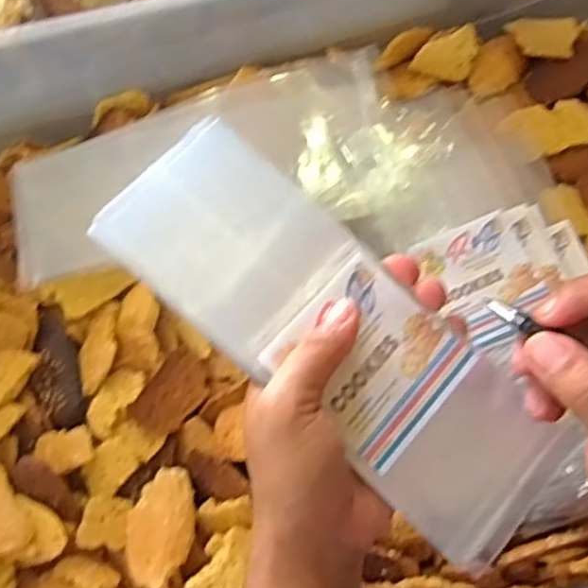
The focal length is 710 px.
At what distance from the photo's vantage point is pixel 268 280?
34.0 centimetres

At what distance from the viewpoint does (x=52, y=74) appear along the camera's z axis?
509 millimetres

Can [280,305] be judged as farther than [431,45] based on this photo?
No

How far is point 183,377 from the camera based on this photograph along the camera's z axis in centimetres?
46.3

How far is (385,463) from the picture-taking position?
0.326 meters

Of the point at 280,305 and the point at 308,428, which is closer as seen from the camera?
the point at 308,428

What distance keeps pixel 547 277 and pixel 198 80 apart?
28.3 cm

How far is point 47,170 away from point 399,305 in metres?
0.296

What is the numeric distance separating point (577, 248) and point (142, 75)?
32.5cm

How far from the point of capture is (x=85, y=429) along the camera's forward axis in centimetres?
45.0

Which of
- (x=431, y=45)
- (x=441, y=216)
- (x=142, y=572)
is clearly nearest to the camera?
(x=142, y=572)

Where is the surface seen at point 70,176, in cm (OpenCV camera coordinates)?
(-16.1, -8.5, 50.4)

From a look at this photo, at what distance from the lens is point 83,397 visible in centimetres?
46.4

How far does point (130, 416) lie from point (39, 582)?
10.2 cm

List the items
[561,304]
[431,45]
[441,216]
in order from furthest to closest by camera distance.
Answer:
[431,45] → [441,216] → [561,304]

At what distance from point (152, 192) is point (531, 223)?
0.838 feet

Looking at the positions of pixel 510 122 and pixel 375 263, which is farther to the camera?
pixel 510 122

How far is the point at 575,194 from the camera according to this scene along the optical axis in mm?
487

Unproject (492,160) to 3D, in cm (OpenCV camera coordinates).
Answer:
(13.4, -9.1, 48.0)

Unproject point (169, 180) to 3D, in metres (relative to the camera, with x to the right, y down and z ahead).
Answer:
(-0.061, -0.056, 0.347)

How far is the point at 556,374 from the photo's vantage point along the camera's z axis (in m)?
0.279

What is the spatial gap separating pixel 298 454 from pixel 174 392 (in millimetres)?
173

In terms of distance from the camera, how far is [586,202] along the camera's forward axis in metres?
0.485
